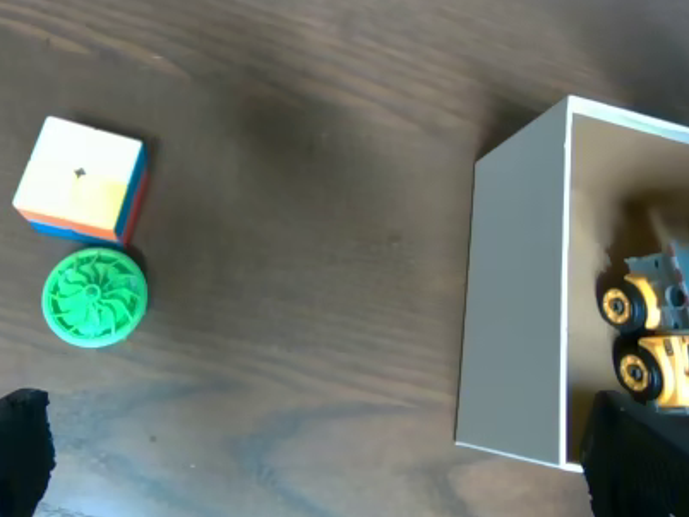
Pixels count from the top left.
Judging by the picture, is the gripper right of the colour cube at 83,180 or left of it?
[a] left
[b] right
Answer: b
When the truck is moved to the green disc, does it go right or left in the photo?
[a] right
[b] left
Answer: b
Assuming the colour cube at 83,180 stays put, should the truck be carried down or up in the picture to reach it?
[a] up
[b] down
Answer: a
On the screen, to get to the green disc, which vertical direction does the colour cube at 83,180 need to take?
[a] up
[b] down
Answer: b
Would the fingertips end up beyond the green disc if the gripper moved forward exactly 9 inches?
[a] Yes
[b] No
Answer: a
